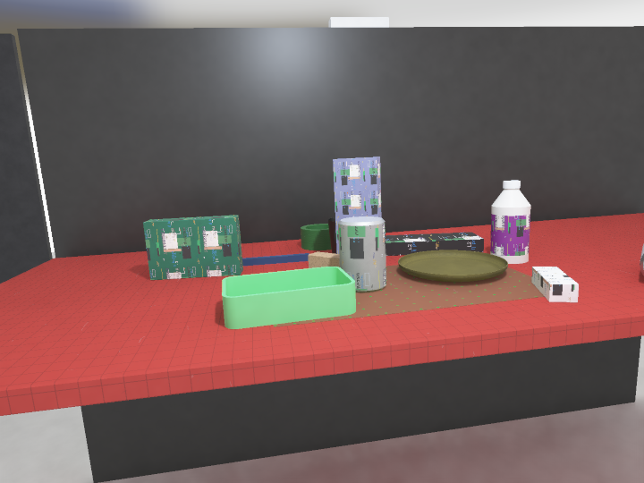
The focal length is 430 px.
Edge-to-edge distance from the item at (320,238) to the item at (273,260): 9 cm
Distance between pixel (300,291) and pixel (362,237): 14 cm
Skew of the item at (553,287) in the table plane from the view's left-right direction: 78 degrees
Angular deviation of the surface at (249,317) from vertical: 0 degrees
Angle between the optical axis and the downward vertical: 79 degrees
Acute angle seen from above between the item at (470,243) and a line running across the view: 2 degrees
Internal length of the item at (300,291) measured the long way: 17 cm
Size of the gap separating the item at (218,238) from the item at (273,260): 3 cm
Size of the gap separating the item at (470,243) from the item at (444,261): 6 cm
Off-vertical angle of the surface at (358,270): 0 degrees
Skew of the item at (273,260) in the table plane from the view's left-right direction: 8 degrees
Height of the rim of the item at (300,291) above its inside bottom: 4 cm
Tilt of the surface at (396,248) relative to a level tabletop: 90 degrees
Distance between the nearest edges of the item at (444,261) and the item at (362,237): 4 cm
